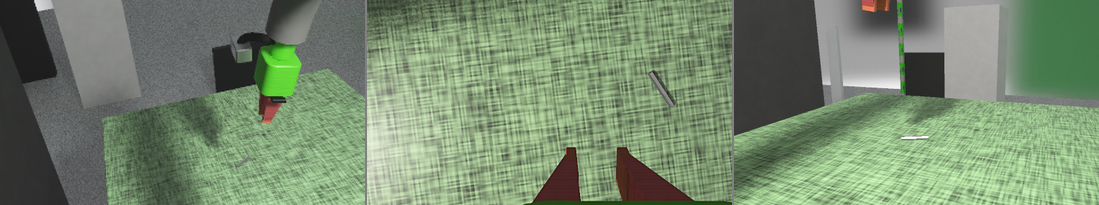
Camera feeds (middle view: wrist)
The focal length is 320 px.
From the wrist camera view, how far is the driver bit at x=660, y=89 from the fingertips, in m?
0.229

